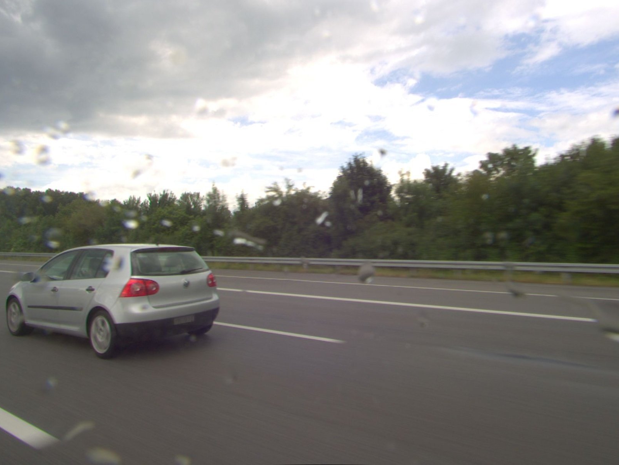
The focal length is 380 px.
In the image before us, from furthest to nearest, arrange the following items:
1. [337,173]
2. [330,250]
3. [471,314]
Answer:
[337,173]
[330,250]
[471,314]

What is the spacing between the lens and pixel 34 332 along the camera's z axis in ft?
21.4

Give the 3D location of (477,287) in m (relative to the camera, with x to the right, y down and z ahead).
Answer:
(5.93, 1.85, 13.15)

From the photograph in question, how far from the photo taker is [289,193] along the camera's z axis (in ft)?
117

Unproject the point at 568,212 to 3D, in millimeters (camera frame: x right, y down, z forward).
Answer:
(15754, -1173, 22675)

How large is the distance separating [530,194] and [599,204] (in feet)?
13.9

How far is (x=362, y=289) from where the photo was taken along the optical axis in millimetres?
12422

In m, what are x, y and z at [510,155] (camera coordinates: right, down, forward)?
(17.76, -6.52, 33.09)

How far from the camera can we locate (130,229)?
48.8 meters

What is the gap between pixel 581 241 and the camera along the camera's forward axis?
21881 mm

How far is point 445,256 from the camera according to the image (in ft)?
81.7

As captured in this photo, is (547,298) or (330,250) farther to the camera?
(330,250)

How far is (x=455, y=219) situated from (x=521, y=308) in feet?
57.8

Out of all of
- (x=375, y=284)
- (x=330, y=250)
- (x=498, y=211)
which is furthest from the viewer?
(x=330, y=250)

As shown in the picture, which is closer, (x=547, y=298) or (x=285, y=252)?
(x=547, y=298)

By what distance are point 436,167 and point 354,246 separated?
20.0 metres

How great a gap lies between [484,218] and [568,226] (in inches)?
187

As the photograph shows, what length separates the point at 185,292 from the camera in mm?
4428

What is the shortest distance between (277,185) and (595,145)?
25490mm

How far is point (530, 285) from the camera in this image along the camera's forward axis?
1351 centimetres

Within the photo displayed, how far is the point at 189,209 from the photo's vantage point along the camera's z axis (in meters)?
51.0

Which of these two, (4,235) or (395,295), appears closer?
(395,295)

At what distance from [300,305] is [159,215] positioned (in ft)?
145
